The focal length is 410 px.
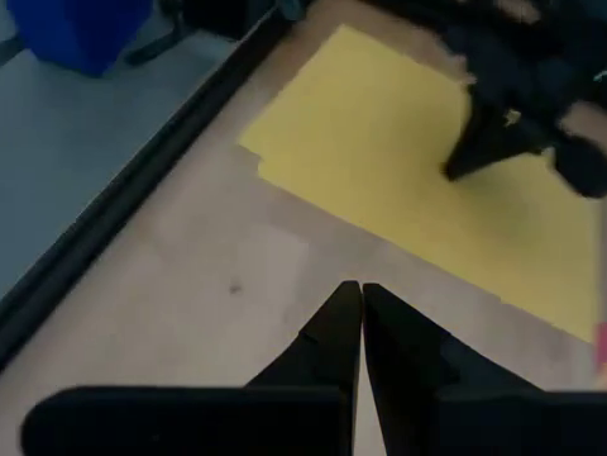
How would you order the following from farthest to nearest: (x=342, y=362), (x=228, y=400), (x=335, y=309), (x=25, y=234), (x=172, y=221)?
(x=25, y=234), (x=172, y=221), (x=335, y=309), (x=342, y=362), (x=228, y=400)

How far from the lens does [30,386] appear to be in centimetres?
23.3

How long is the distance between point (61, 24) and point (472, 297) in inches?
52.95

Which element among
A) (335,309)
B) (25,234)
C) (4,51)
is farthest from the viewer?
(4,51)

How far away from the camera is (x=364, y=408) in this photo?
26.1 cm

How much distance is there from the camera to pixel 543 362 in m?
0.30

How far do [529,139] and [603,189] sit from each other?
66mm

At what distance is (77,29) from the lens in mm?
1185

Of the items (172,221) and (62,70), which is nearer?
(172,221)

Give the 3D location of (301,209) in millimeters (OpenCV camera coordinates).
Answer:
(-1, -15, 333)

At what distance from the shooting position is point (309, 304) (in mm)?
291

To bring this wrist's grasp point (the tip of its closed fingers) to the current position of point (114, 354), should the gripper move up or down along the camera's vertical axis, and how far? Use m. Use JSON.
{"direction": "down", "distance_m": 0.056}

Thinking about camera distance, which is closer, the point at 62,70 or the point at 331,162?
the point at 331,162

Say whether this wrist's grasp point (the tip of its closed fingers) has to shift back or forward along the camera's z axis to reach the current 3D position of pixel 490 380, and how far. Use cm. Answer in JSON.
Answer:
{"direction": "back", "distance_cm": 5.1}

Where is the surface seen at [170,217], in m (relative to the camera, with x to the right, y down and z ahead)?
(-0.098, -0.008, 0.307)

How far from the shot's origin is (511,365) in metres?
0.29

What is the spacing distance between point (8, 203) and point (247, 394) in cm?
127.5

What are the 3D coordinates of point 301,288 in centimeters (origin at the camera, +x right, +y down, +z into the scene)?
(-0.1, 4.3, 29.6)

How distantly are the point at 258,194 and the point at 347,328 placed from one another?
26.4 centimetres

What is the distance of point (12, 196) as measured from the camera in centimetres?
107.7

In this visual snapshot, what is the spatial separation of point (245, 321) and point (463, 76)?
0.39 metres

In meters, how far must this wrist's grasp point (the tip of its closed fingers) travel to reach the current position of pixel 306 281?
0.19

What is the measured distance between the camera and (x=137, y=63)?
1405mm

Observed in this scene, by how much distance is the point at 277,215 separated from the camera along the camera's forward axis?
1.064ft

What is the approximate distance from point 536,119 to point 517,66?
1.70 inches

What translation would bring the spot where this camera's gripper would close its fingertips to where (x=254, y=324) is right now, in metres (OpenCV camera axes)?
(-0.048, 0.045, 0.167)

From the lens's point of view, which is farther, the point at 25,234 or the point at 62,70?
the point at 62,70
